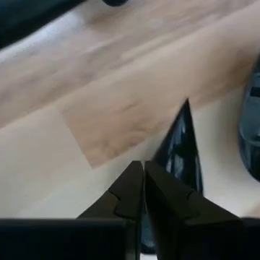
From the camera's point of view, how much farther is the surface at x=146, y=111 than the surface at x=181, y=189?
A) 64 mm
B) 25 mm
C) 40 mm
A
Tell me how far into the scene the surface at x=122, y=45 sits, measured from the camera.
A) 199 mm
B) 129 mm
B
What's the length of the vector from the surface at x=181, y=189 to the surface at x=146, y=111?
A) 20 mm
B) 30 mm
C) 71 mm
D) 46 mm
C
